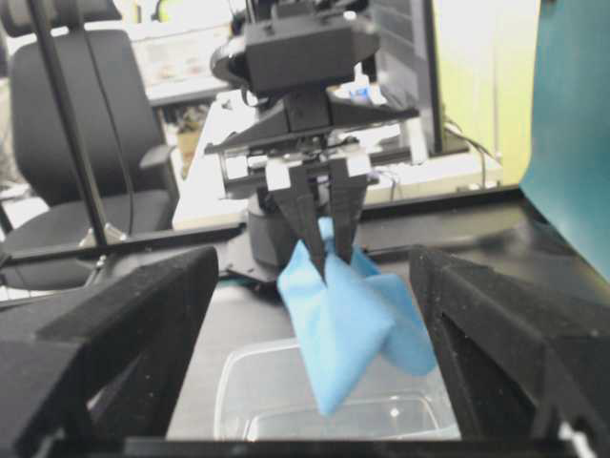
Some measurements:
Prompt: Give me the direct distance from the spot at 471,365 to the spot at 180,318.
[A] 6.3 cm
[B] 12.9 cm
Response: [A] 6.3 cm

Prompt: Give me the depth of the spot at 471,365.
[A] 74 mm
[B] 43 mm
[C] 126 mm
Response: [C] 126 mm

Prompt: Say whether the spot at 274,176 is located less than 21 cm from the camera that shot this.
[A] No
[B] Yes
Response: [A] No

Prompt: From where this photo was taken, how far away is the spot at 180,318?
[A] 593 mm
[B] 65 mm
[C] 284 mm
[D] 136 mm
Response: [D] 136 mm

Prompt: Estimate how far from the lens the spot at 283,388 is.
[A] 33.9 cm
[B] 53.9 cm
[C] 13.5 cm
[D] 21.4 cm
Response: [B] 53.9 cm

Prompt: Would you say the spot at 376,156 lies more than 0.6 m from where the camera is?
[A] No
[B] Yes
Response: [B] Yes

